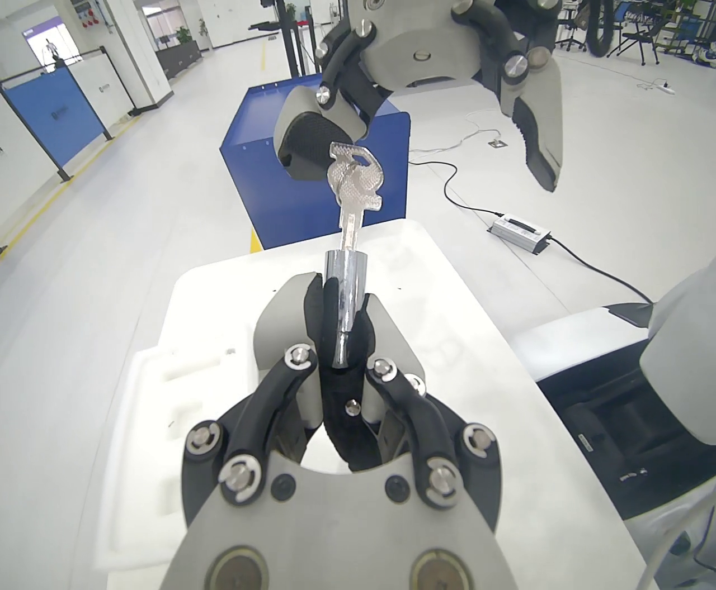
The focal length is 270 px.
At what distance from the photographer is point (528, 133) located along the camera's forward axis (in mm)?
111

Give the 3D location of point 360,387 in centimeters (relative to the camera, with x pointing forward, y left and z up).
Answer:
(10.1, -0.7, -3.3)

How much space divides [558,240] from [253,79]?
19.206 ft

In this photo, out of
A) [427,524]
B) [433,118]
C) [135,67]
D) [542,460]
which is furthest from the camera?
[135,67]

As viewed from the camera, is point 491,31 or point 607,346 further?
point 607,346

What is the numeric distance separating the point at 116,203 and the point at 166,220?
879mm

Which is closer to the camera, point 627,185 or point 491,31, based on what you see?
point 491,31

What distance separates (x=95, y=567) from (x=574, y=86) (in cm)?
492.4

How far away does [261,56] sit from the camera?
561.2 cm

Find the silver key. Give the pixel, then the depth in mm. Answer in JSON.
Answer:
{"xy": [355, 187], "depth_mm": 121}

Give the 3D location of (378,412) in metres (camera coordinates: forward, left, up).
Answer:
(0.081, -0.011, -0.034)

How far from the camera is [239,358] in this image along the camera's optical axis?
1.389ft

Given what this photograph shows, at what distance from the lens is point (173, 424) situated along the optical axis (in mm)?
369

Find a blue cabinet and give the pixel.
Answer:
(313, 185)

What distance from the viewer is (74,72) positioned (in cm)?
331.0

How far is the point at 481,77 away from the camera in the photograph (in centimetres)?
12.1

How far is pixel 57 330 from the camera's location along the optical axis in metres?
1.403

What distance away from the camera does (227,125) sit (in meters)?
3.338

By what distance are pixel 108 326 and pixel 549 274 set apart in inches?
89.04
